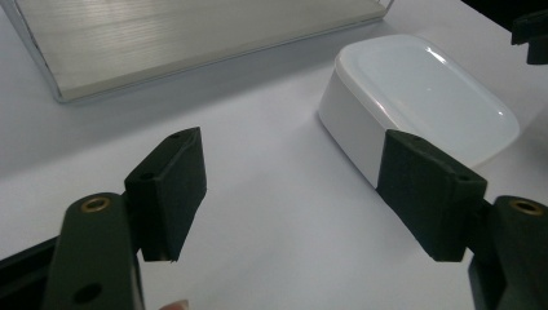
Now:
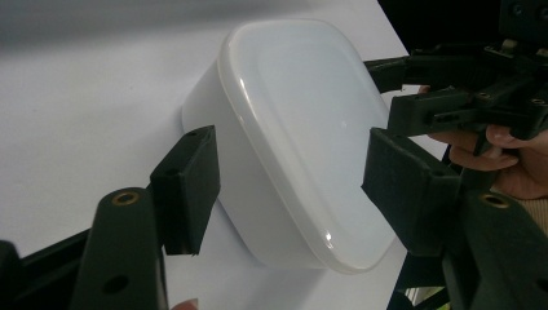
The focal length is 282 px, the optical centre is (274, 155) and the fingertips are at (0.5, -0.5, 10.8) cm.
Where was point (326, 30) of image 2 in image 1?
[408, 38]
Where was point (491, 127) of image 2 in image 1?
out of view
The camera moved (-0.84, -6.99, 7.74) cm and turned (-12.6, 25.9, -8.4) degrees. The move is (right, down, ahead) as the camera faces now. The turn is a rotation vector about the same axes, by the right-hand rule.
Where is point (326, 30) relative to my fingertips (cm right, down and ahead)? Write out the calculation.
In image 1: (408, 38)
Lens distortion: small
Without the rotation = (408, 38) rotated by (12.6, -25.9, 8.4) degrees = (298, -12)
Disparity in y = -12 - 30 = -42 px
Pixels from centre = -12 - 155 = -167 px
Depth = (focal length * move down - pixels from centre * move ahead) / disparity = (282 * (-6.99) - (-167) * 7.74) / (-42) = (-1971.18 - (-1292.58)) / (-42) = -678.6 / (-42) = 16.2 cm
Right of the camera = (x - centre x) * depth / focal length = (326 - 274) * 16.2 / 282 = 3.0 cm
Down from the camera = (y - centre y) * depth / focal length = (30 - 155) * 16.2 / 282 = -7.2 cm
Offset = (right, down, depth) - fingertips = (3.0, -7.2, 16.2) - (0.5, -0.5, 10.8) = (2.5, -6.7, 5.4) cm
Between the fingers? no
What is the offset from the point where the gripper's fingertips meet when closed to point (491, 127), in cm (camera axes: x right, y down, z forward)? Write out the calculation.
In image 1: out of view, so can't triangulate
Depth ≈ 16.6 cm
Right of the camera ≈ 13.0 cm
Down from the camera ≈ -1.7 cm
Offset = (right, down, depth) - fingertips = (13.0, -1.7, 16.6) - (0.5, -0.5, 10.8) = (12.5, -1.2, 5.8) cm
Between the fingers? no
